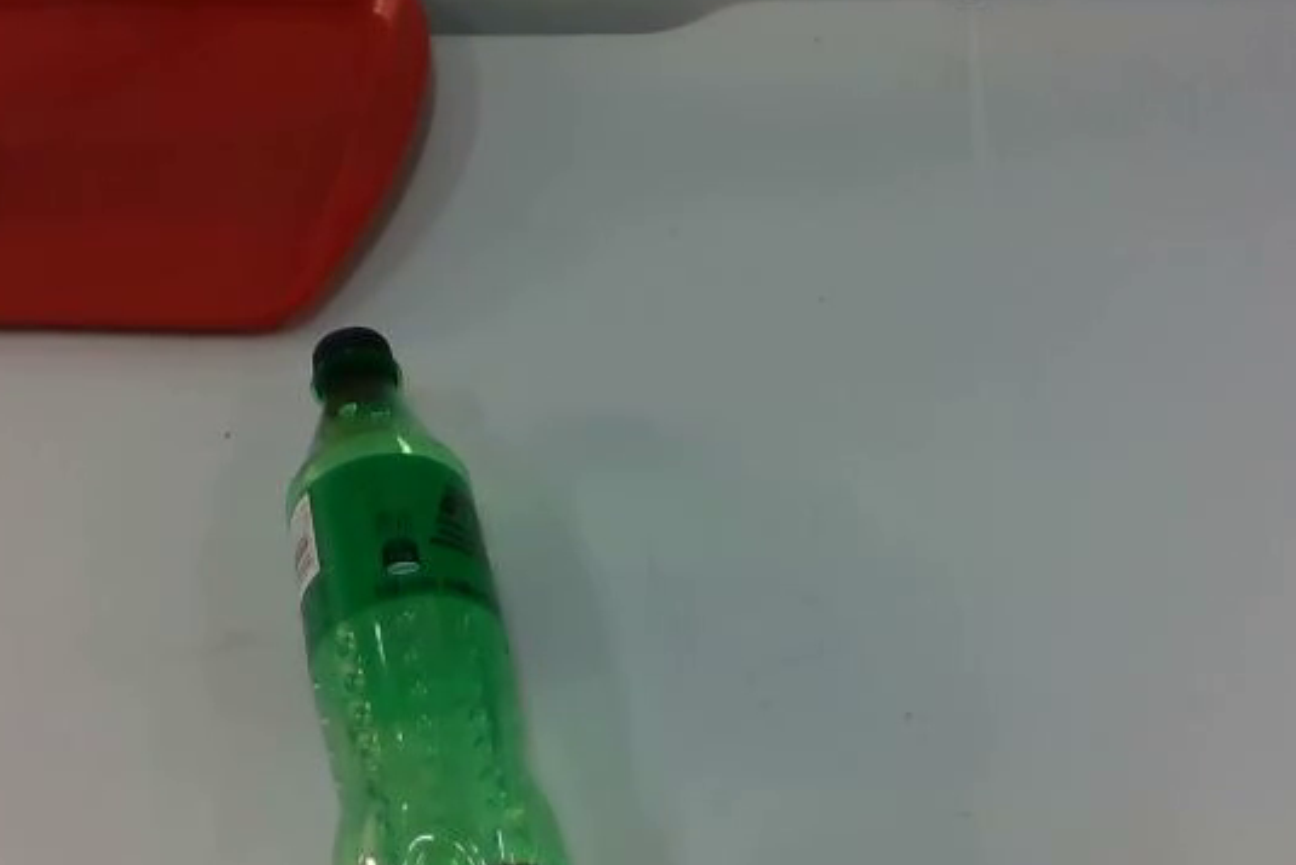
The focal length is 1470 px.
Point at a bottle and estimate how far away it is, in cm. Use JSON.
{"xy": [444, 808], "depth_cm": 37.0}
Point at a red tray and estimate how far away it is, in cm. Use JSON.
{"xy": [127, 153], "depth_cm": 67.7}
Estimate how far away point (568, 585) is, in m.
0.504
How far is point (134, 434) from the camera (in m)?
0.563
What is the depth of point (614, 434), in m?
0.549
